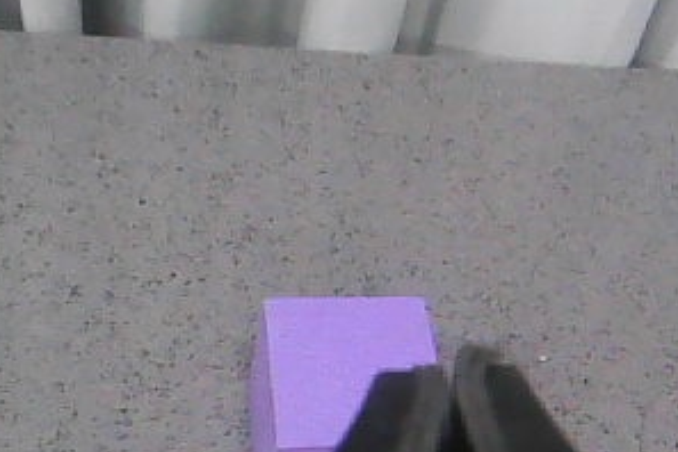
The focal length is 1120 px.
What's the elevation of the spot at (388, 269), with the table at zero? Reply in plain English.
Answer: The spot at (388, 269) is 0.0 cm above the table.
